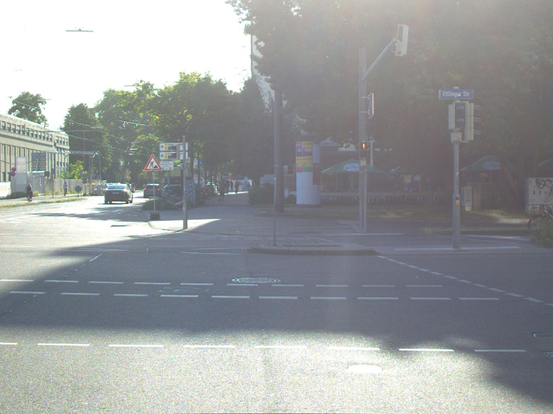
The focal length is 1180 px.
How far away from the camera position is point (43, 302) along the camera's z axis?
15331 millimetres

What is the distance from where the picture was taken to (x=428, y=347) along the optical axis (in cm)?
1179

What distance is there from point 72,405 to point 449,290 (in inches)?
400

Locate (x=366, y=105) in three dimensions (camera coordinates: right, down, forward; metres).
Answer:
(3.42, -3.86, 45.23)

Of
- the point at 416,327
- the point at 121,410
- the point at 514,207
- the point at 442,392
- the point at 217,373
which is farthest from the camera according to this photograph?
the point at 514,207

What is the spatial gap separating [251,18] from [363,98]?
27.9 feet

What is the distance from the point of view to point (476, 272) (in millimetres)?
20644

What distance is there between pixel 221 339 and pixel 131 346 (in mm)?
1084

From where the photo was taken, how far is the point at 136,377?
959 centimetres

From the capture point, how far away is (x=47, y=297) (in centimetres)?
1591

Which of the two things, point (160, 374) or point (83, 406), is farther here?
point (160, 374)

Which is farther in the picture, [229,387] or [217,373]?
[217,373]

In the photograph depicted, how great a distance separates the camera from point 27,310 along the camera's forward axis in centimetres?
1445

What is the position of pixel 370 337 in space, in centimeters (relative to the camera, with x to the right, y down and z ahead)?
(99, 136, 1243)

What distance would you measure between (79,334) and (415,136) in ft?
117

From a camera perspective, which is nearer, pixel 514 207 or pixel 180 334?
pixel 180 334

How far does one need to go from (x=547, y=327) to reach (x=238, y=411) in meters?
6.40

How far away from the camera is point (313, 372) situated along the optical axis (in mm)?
9989

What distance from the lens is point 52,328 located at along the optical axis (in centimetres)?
1270

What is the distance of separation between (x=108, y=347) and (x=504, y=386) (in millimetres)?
3977

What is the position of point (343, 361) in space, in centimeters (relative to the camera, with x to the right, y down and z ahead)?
(61, 139, 1076)

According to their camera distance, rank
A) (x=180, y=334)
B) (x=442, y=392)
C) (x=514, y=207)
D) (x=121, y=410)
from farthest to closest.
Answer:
1. (x=514, y=207)
2. (x=180, y=334)
3. (x=442, y=392)
4. (x=121, y=410)

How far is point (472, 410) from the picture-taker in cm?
858
